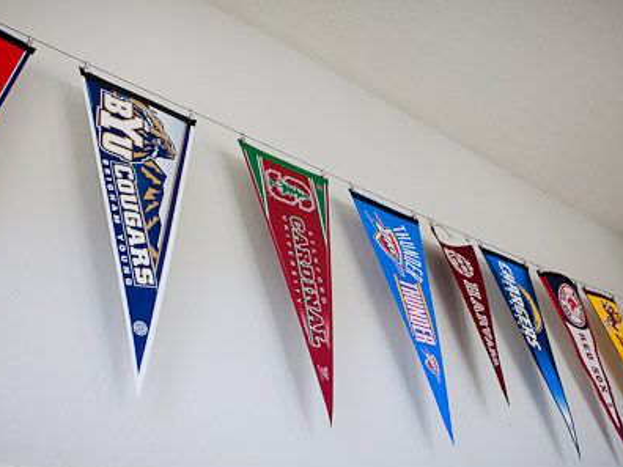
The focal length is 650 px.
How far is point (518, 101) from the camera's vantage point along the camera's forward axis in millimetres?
3364

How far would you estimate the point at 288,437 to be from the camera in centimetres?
169

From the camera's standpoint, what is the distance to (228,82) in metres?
2.46

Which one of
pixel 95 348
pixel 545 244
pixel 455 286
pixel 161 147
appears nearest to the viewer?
pixel 95 348

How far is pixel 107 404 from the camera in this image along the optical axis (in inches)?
55.7

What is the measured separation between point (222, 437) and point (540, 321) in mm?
1709

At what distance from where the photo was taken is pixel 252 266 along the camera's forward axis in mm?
1984

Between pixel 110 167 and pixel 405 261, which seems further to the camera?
pixel 405 261

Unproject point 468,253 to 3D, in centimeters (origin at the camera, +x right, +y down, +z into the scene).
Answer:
(63, 8, 264)

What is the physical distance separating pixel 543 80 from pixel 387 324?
172cm

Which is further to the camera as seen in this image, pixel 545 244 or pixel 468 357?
pixel 545 244

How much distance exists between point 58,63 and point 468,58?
1.92m

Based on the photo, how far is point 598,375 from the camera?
2.85 metres

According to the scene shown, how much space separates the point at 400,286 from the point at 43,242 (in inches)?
45.9

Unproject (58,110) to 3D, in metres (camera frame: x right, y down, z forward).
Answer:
(-0.71, -0.34, 1.82)

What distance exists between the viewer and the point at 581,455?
261 cm

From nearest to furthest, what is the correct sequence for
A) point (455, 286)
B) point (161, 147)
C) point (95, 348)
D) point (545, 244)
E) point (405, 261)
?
1. point (95, 348)
2. point (161, 147)
3. point (405, 261)
4. point (455, 286)
5. point (545, 244)

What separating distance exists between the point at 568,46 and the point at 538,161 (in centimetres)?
78

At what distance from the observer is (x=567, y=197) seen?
4.06m

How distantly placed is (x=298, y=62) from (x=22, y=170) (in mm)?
1546

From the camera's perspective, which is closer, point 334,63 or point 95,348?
point 95,348

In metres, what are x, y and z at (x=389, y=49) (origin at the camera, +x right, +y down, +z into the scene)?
(0.35, -0.83, 3.00)

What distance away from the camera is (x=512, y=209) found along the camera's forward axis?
3526 mm
